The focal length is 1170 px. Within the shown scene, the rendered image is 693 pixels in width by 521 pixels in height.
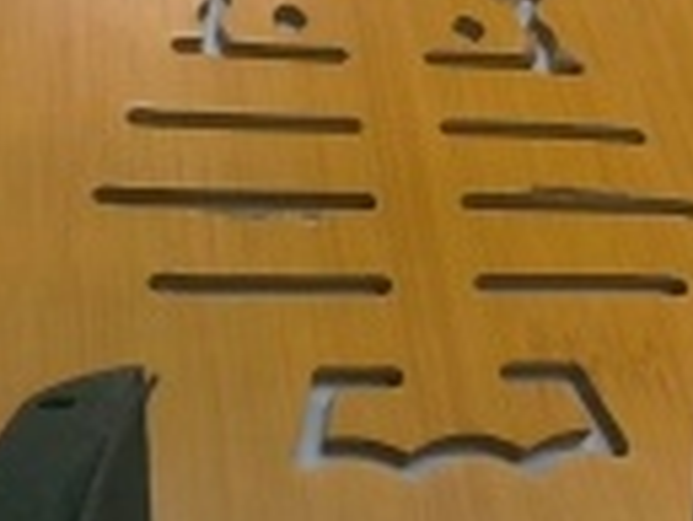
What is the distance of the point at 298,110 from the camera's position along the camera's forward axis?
0.19 m

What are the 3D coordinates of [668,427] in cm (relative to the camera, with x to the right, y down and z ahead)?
(4.6, 2.4, 16.6)

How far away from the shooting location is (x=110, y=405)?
9.3 centimetres

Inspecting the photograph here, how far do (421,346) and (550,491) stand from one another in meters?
0.03

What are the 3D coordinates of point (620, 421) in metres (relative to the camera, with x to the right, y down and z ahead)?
(0.039, 0.023, 0.165)

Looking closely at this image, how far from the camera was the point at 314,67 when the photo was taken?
19.4 centimetres

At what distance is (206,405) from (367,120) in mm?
59

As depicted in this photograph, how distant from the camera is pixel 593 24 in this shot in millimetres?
214

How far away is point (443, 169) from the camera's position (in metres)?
0.19

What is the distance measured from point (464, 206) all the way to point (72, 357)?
0.214 feet

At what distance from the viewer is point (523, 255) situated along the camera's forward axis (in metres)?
0.18

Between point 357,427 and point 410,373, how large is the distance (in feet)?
0.04

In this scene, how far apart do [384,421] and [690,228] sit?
0.07m

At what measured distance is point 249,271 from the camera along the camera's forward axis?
16.7 cm

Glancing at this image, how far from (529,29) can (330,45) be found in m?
0.04

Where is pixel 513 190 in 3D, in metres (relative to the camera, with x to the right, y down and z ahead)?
(0.026, -0.011, 0.186)

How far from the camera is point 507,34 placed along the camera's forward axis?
208 mm

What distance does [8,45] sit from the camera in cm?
18.4
